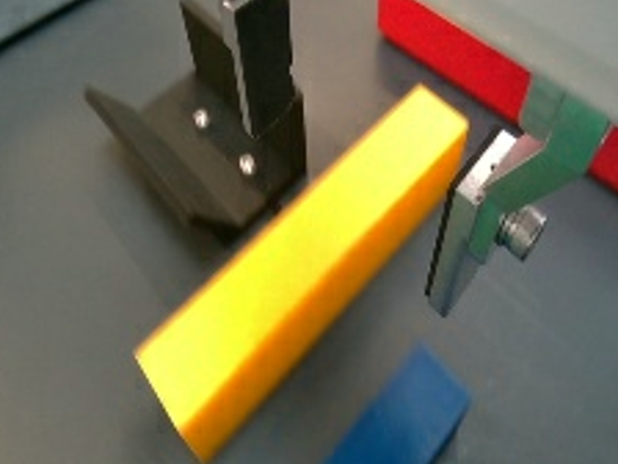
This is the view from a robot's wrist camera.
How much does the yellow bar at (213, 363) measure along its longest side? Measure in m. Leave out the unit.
0.197

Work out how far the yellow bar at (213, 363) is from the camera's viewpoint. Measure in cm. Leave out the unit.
19.0

